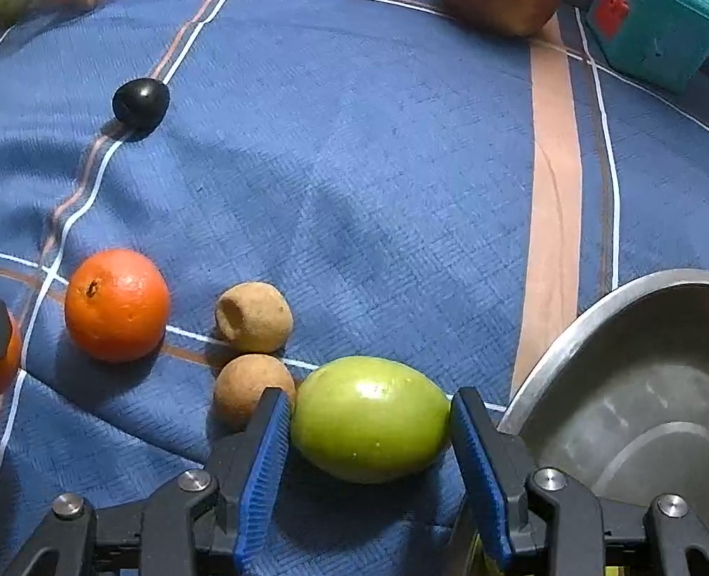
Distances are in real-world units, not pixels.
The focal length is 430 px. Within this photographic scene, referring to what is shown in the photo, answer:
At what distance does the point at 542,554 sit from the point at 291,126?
183 millimetres

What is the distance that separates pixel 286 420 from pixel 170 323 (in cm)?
6.5

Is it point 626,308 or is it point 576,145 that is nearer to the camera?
point 626,308

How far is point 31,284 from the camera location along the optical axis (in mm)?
151

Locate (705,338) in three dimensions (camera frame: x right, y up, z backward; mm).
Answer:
(161, -23, -149)

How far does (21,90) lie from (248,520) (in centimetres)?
28.8

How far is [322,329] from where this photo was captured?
0.15 meters

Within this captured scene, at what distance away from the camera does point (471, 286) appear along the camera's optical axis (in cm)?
15.9

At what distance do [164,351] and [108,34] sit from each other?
0.22m

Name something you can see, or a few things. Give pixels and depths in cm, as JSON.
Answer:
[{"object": "steel bowl", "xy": [687, 367], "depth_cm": 15.4}, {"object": "teal box", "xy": [656, 24], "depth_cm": 18.5}, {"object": "green fruit", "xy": [371, 419], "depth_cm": 11.2}]

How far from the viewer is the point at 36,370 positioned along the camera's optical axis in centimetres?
13.9

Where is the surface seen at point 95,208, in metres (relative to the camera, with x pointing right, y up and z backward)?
(-0.116, 0.036, -0.166)

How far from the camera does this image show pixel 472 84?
200 millimetres

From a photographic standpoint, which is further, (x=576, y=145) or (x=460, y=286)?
(x=576, y=145)

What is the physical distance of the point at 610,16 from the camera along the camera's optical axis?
214 mm

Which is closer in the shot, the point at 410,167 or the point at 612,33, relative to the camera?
the point at 410,167

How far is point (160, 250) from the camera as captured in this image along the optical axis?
162 mm

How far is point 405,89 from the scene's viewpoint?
0.20m
